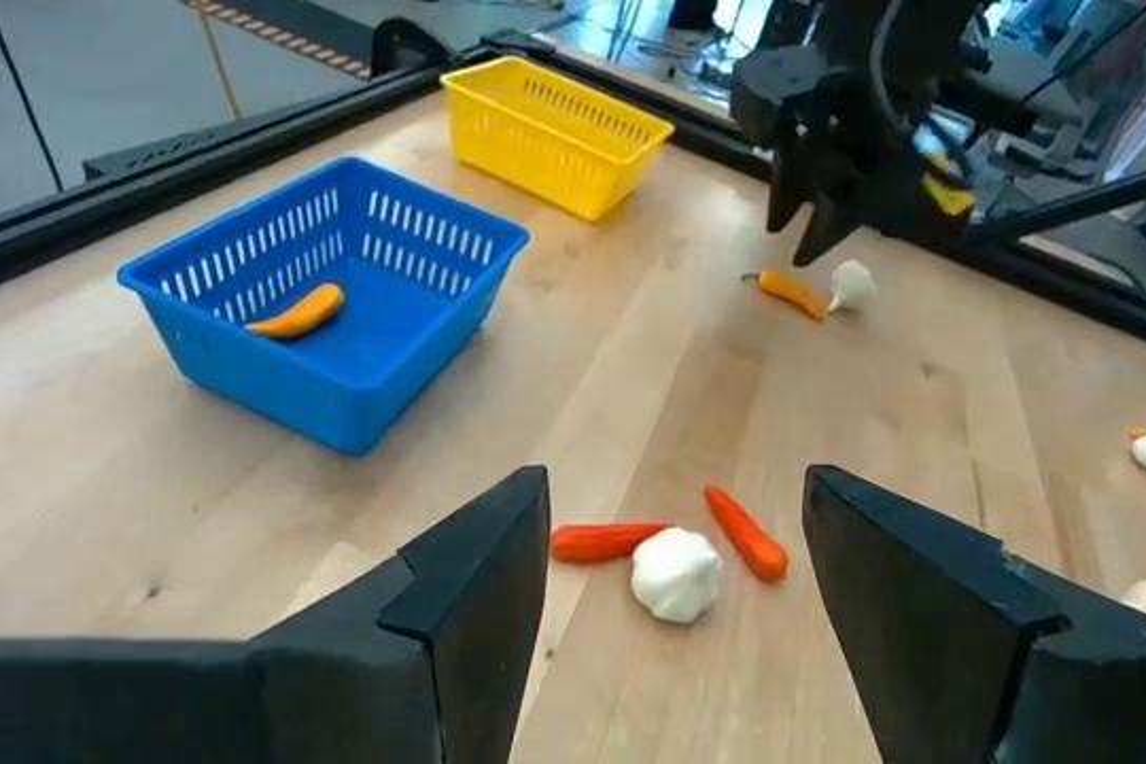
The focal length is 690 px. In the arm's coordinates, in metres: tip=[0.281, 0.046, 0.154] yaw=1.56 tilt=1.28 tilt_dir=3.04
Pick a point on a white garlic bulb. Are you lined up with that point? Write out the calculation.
White garlic bulb: at (678, 561)
Spot straight below the gripper: below the picture
Offset right in the picture ≈ 0.053 m
Offset up in the picture ≈ 0.099 m
Picture right, in the arm's axes = (cos(yaw), sin(yaw)) = (cos(1.56), sin(1.56)) = (0.011, 1.000)
Picture up, in the arm's axes = (-sin(yaw), cos(yaw)) = (-1.000, 0.011)
Move = offset right × picture right + offset up × picture up = 0.053 × (0.011, 1.000) + 0.099 × (-1.000, 0.011) = (-0.098, 0.054) m
New position = tip + move = (0.281, 0.046) + (-0.098, 0.054) = (0.183, 0.100) m
Distance to move = √((-0.098)² + 0.054²) = 0.112 m
Lined up (within 0.02 m)? 0.112 ≥ 0.02, so no
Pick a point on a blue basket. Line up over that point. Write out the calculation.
Blue basket: at (357, 230)
Spot straight below the gripper: below the picture
Offset right in the picture ≈ -0.126 m
Offset up in the picture ≈ 0.284 m
Picture right, in the arm's axes = (cos(yaw), sin(yaw)) = (cos(1.56), sin(1.56)) = (0.011, 1.000)
Picture up, in the arm's axes = (-sin(yaw), cos(yaw)) = (-1.000, 0.011)
Move = offset right × picture right + offset up × picture up = -0.126 × (0.011, 1.000) + 0.284 × (-1.000, 0.011) = (-0.285, -0.123) m
New position = tip + move = (0.281, 0.046) + (-0.285, -0.123) = (-0.004, -0.077) m
Distance to move = √((-0.285)² + (-0.123)²) = 0.310 m
Lined up before the move (within 0.02 m)? 0.310 ≥ 0.02, so no
